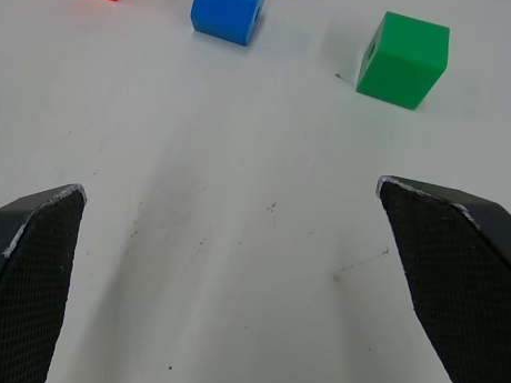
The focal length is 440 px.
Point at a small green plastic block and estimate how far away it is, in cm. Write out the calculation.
Position in the image: (404, 61)
Edge pixels: (392, 103), (418, 20)
Apparent size = sqrt((418 - 392)^2 + (103 - 20)^2) = 87 px
Actual size ≈ 3.9 cm
Distance = focal length * actual size / apparent size = 440 * 3.9 / 87 = 19.7 cm
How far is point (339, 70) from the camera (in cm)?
21.6
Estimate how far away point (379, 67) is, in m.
0.194
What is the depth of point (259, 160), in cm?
18.0
